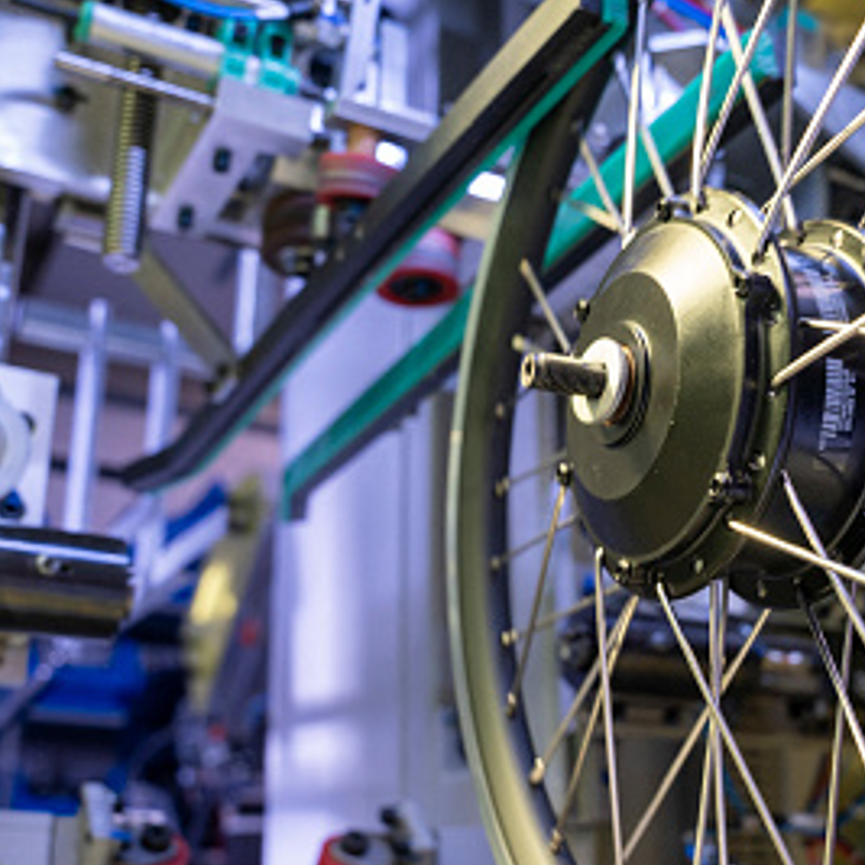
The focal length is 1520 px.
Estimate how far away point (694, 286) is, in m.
0.52
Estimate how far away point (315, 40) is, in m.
0.83
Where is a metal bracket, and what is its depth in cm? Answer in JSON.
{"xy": [413, 202], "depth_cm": 73.2}
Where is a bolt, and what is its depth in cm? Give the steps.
Position in the image: (127, 176)
Endpoints: (118, 273), (140, 59)
Span in pixels = sqrt((140 - 118)**2 + (273 - 59)**2) = 215 px
Physical span ~ 11.3 cm
Distance = focal length * physical span / span in pixels = 1520 * 11.3 / 215 = 79.9 cm
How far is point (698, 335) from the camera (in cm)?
51.1
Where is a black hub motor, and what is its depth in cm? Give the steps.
Position in the image: (727, 409)
Endpoints: (701, 588), (759, 215)
Span in pixels = sqrt((759 - 701)**2 + (588 - 215)**2) = 377 px
Physical span ~ 12.8 cm
Distance = focal length * physical span / span in pixels = 1520 * 12.8 / 377 = 51.6 cm
